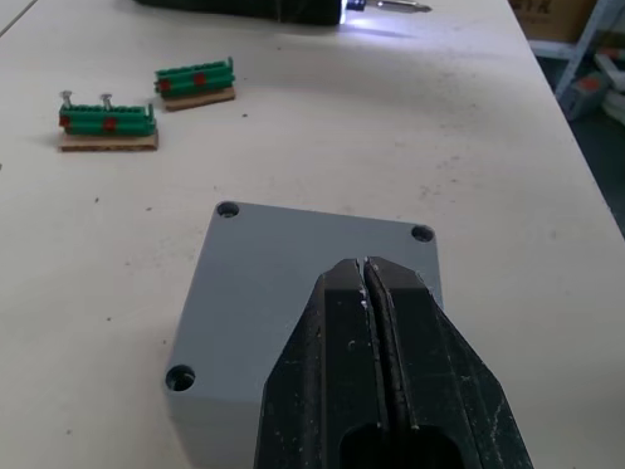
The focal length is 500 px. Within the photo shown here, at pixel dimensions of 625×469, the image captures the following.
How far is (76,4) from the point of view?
0.375 metres

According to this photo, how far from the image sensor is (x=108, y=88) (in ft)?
0.994

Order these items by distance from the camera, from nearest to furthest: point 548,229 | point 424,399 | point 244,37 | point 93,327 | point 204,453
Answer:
point 424,399 → point 204,453 → point 93,327 → point 548,229 → point 244,37

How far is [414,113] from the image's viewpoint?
32.2 centimetres

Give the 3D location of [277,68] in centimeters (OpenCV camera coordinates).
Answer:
(-2.4, -11.4, 33.9)

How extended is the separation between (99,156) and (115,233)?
0.186 feet

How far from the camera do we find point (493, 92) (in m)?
0.353

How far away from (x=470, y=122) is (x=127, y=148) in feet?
0.695

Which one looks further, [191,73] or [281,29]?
[281,29]

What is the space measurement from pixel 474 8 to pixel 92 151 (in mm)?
368

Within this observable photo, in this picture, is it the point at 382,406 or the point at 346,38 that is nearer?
the point at 382,406

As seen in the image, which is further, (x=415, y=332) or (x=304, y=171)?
(x=304, y=171)

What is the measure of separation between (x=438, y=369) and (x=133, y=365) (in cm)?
15.0

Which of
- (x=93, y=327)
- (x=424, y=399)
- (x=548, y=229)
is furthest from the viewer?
(x=548, y=229)

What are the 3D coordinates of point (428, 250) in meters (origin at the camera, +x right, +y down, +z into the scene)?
(0.038, 0.005, 0.162)

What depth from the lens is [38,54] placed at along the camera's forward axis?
0.321m

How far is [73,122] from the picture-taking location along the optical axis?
0.851 ft

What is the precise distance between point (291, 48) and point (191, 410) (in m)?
0.293

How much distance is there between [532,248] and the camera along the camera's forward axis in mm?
248

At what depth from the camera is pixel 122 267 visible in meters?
0.214

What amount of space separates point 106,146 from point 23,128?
5.1 cm

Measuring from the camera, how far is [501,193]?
275 millimetres

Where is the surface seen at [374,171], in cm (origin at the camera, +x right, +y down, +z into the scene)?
(3.4, -3.5, 27.6)
